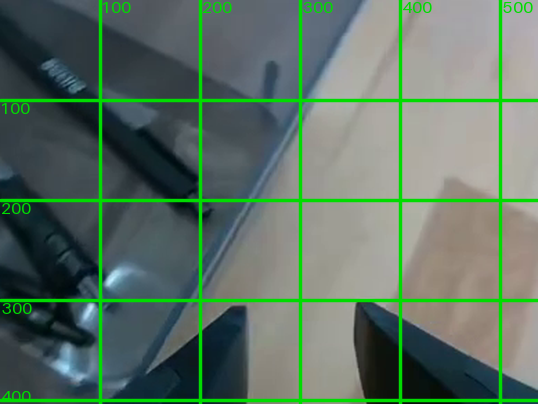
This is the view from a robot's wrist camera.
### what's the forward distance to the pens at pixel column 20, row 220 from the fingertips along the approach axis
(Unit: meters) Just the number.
0.046

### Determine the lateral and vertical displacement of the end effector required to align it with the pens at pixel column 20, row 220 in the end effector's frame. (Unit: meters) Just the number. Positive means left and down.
[0.090, -0.012]

